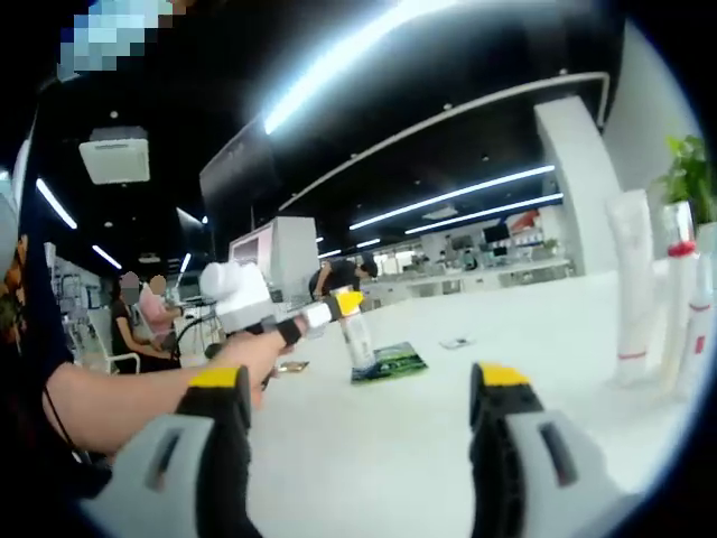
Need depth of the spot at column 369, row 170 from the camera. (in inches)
Somewhere near 150.5 in.
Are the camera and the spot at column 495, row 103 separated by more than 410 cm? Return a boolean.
false
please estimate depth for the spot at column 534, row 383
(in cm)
19.1 cm from the camera.
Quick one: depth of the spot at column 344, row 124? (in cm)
Roughly 256.9 cm.
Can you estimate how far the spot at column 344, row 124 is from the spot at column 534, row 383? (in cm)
306.4 cm
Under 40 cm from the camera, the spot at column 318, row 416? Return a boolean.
true
